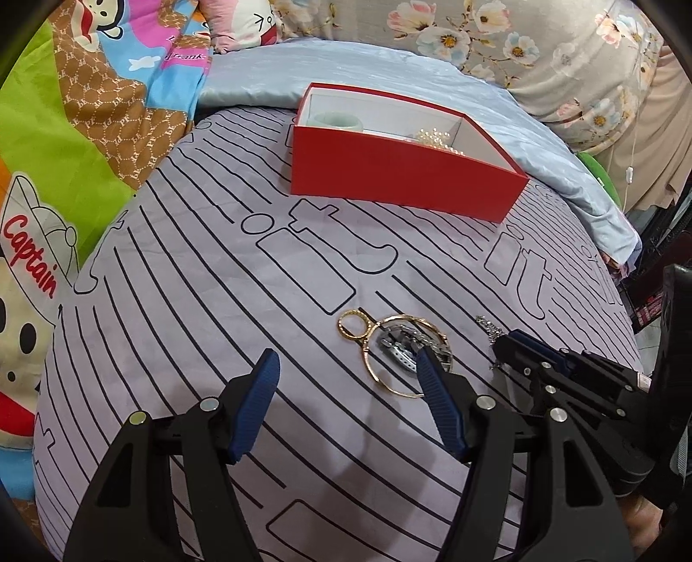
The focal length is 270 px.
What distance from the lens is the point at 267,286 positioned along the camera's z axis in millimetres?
168

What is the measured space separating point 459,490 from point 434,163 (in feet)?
0.790

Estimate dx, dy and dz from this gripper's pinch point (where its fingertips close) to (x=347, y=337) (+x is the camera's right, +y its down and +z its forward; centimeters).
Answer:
(0.1, 0.0, 2.9)

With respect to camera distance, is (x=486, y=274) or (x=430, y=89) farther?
(x=430, y=89)

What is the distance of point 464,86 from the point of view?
2.170 ft

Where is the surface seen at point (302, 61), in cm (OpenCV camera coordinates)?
(-10.2, -52.0, 46.6)

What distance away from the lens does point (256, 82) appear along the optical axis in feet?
1.069

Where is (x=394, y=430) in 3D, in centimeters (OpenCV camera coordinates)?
(2.7, 8.5, 13.2)

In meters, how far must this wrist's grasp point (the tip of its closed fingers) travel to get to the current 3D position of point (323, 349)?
0.026

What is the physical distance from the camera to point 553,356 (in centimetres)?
13.3

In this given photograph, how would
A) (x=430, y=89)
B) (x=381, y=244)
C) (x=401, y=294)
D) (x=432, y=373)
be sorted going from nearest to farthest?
(x=432, y=373), (x=401, y=294), (x=381, y=244), (x=430, y=89)

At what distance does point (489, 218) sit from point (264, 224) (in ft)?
0.743

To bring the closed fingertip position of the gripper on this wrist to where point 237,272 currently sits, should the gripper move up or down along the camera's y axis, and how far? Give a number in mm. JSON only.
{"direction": "up", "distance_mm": 40}

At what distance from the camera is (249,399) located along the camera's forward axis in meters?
0.080

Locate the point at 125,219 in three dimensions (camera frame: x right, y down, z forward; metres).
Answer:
(-0.198, -0.055, 0.173)

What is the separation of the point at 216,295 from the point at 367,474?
14.0cm

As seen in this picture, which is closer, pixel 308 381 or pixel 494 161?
pixel 308 381

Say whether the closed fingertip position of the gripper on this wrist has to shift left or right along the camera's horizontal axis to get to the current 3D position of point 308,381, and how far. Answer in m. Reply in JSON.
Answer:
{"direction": "left", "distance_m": 0.021}

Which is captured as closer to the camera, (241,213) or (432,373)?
(432,373)

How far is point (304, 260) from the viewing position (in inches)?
7.29

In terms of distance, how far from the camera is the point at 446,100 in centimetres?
45.2

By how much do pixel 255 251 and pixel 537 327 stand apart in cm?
24.2

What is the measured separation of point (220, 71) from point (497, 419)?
2.102 ft

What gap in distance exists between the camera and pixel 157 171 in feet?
0.705

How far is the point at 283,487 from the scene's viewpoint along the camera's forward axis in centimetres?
10.4

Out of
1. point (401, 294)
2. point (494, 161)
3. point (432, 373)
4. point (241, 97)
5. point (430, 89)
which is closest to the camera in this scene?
point (432, 373)

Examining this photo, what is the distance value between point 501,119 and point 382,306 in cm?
66.6
